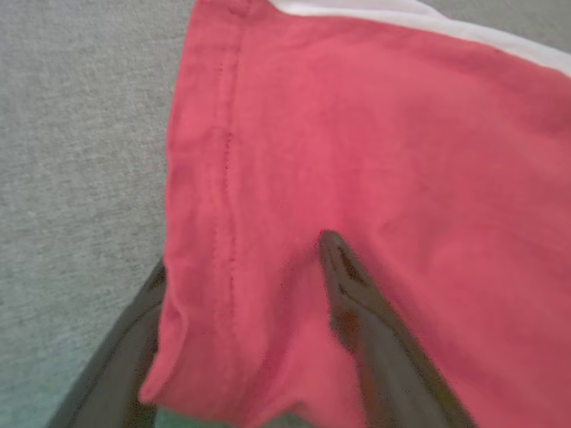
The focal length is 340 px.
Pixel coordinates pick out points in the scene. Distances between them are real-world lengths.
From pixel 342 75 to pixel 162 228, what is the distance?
0.08 meters

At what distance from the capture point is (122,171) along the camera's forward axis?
100 mm

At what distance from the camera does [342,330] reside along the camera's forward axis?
0.286 feet

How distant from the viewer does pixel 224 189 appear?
0.10 meters

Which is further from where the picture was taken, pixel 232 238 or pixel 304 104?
pixel 304 104

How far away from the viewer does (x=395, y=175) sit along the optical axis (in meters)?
0.12

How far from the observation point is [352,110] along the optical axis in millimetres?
121

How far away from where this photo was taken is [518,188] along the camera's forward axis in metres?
0.13

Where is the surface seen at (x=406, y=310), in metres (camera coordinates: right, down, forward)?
(0.034, 0.028, 0.100)

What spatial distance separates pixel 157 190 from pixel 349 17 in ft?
0.33

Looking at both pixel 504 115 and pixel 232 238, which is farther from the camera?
pixel 504 115

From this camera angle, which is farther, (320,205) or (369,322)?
(320,205)

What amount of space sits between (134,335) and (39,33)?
11.3cm

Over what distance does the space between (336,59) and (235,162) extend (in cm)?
5.9

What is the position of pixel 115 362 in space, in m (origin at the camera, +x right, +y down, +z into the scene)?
(-0.033, 0.029, 0.063)

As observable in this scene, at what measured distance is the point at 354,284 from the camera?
0.09 meters

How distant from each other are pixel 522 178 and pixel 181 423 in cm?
13.6

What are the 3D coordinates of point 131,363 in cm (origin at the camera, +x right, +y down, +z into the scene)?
(-3.0, 2.9, 6.3)

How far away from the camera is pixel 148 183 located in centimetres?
10.1

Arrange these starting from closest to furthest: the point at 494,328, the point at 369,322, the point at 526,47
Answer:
the point at 369,322 < the point at 494,328 < the point at 526,47

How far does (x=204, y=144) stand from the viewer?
0.10 m

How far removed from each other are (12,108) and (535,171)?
180mm

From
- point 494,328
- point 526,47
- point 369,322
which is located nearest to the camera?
point 369,322
